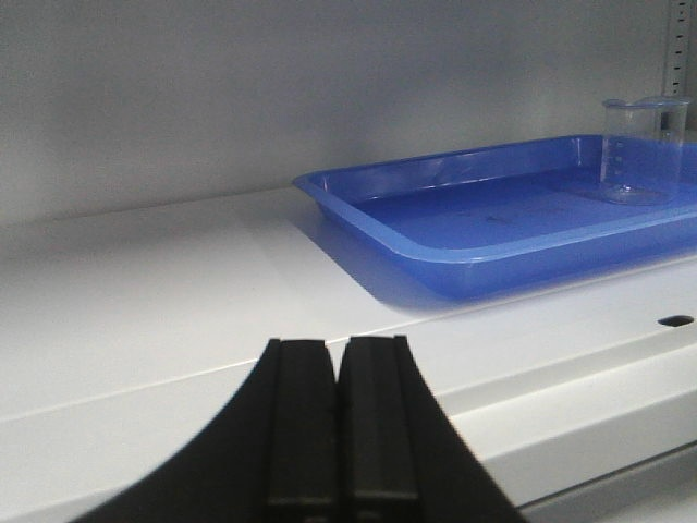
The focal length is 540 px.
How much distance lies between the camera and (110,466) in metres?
0.185

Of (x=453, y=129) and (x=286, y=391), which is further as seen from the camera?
(x=453, y=129)

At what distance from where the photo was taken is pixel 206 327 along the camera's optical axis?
27.5cm

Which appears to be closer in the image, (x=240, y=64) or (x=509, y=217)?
(x=509, y=217)

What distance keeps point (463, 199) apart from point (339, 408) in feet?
1.277

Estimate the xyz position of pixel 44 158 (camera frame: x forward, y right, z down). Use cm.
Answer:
(51.1, -27.5, -7.5)

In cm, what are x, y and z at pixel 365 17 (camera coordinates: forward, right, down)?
(57.1, 3.1, -23.2)

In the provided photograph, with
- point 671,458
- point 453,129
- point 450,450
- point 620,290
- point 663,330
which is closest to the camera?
point 450,450

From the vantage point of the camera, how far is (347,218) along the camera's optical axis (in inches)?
13.16

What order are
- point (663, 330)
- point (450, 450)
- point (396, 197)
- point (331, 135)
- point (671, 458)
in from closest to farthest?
point (450, 450) → point (671, 458) → point (663, 330) → point (396, 197) → point (331, 135)

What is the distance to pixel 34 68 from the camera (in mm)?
488

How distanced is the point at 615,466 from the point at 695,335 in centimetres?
7.5

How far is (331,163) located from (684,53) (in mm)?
497

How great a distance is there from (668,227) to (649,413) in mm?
123

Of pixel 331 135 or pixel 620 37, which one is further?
pixel 620 37

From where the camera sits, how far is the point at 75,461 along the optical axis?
18.9 centimetres

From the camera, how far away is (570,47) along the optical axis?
661mm

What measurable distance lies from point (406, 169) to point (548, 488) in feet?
1.128

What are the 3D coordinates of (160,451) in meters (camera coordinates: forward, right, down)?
(0.189, -0.061, 0.075)

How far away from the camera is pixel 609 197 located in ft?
1.363

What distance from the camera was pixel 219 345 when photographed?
0.256 m

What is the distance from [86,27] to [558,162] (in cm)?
46.6

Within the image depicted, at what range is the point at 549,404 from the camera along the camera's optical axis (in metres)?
0.203
